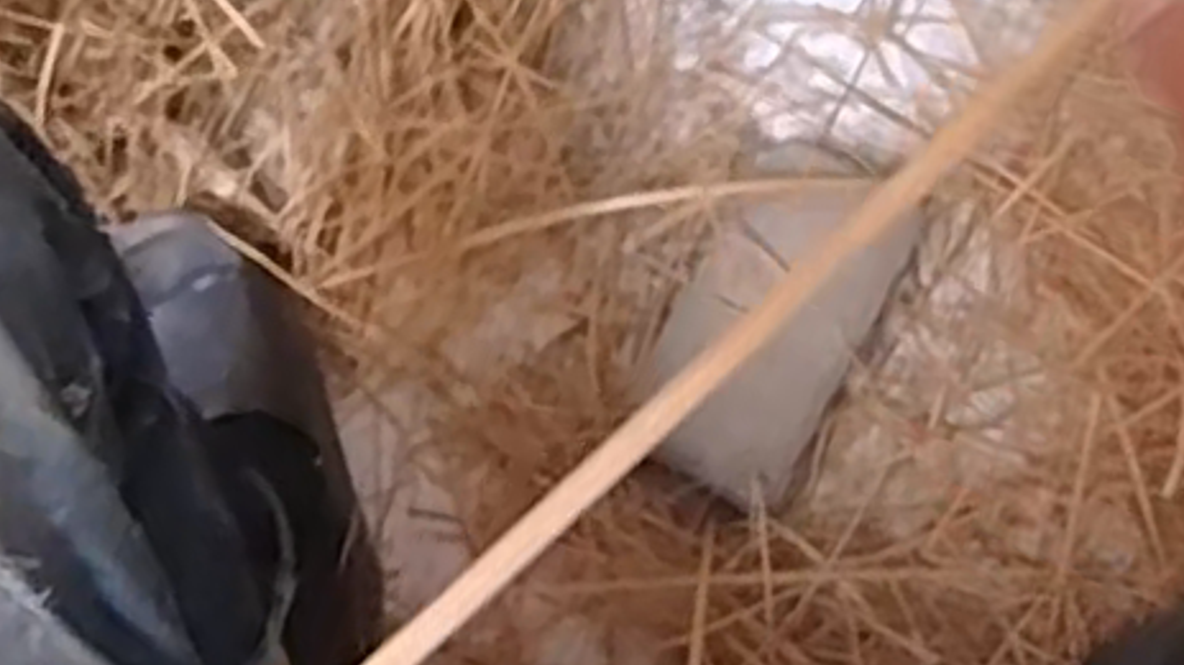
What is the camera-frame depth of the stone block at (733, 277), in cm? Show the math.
Edge pixels: (856, 175), (696, 486)
Real span across the line of sight ~ 20.6 cm
Span in pixels = sqrt((856 - 696)**2 + (486 - 175)**2) = 350 px
Focal length ~ 1490 px
Distance = focal length * real span / span in pixels = 1490 * 20.6 / 350 = 87.7 cm
